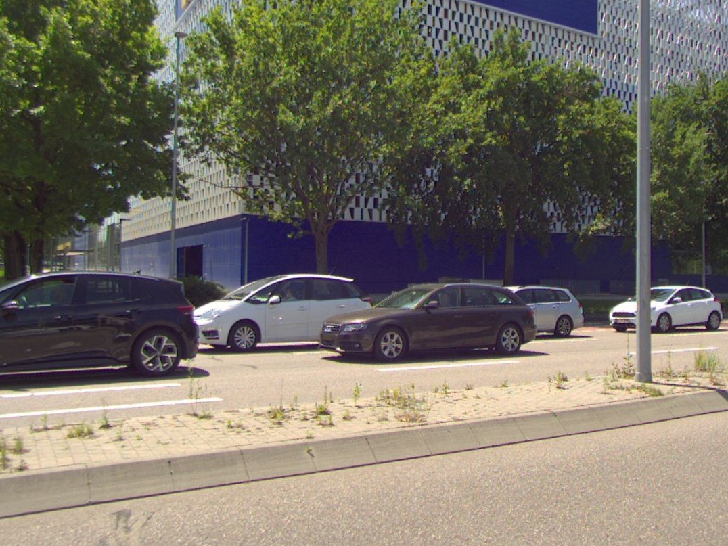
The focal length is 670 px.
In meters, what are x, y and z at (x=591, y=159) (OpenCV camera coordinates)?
(10.10, -4.84, 29.43)

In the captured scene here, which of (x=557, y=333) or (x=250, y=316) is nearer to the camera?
(x=250, y=316)

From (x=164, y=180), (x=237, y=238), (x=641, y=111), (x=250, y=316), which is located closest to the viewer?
(x=641, y=111)

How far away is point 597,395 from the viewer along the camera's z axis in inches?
263

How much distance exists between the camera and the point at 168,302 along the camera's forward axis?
10213 mm

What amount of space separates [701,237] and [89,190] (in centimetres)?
3826

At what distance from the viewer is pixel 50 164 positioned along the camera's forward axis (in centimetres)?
2515

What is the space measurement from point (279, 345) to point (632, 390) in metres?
8.62

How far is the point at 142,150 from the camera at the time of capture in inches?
1002

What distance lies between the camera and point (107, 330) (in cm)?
962

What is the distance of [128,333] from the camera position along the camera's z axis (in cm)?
983

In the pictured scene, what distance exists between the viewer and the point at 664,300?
21032 millimetres

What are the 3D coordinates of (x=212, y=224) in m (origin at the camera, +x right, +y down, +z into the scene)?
(-10.33, -3.13, 45.37)

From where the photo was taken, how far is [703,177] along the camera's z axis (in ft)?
121

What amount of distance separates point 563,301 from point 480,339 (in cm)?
686

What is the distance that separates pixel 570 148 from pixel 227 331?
19830 millimetres

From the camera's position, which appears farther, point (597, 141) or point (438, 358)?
point (597, 141)

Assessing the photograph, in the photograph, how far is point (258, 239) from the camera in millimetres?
41307

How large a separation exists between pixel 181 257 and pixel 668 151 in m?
37.3

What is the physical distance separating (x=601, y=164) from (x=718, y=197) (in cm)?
1441

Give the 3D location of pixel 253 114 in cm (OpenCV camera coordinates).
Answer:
(-393, -540, 2363)

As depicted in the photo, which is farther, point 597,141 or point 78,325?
point 597,141

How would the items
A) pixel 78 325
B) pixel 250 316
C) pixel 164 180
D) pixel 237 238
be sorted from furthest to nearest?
pixel 237 238
pixel 164 180
pixel 250 316
pixel 78 325
